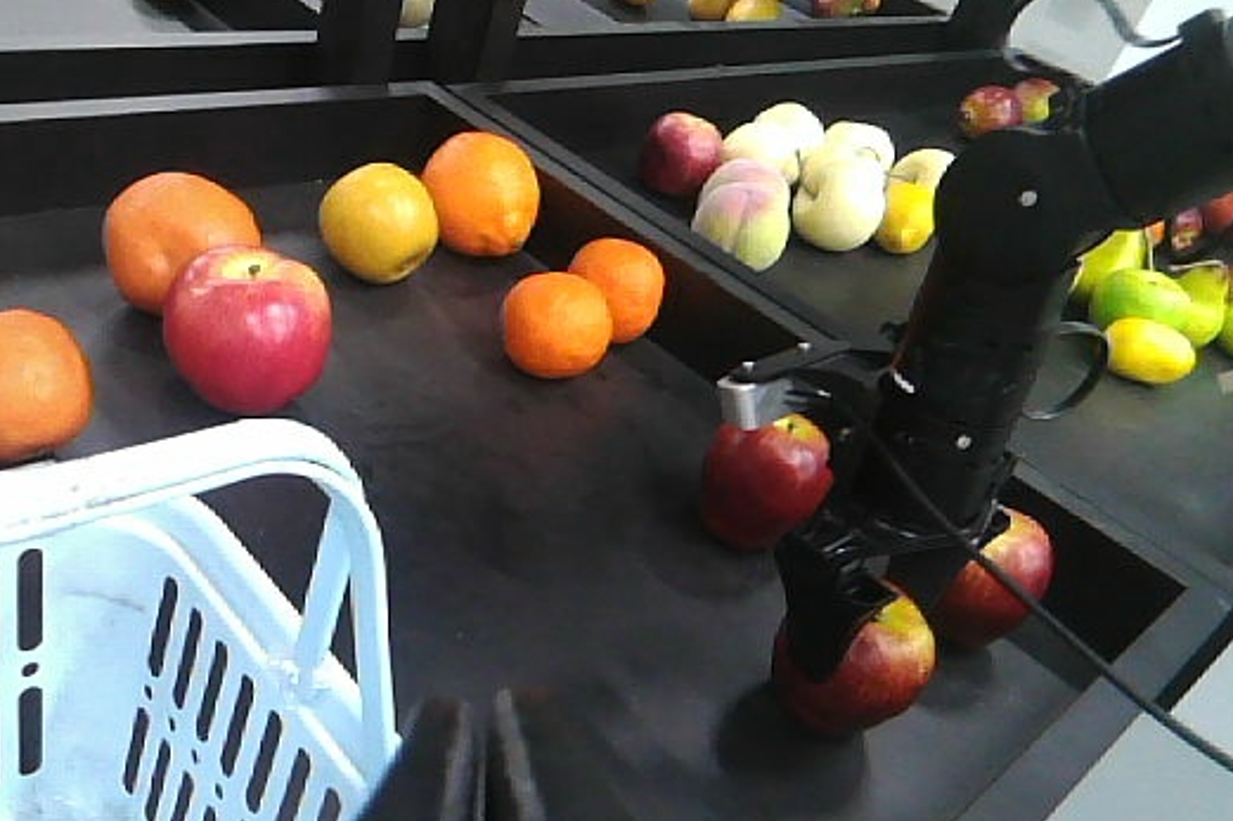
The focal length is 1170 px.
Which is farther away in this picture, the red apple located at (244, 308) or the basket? The red apple
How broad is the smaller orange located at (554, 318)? ~73 millimeters
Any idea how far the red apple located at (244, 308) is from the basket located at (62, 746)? ~276 millimeters
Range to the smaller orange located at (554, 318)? ~762 millimeters
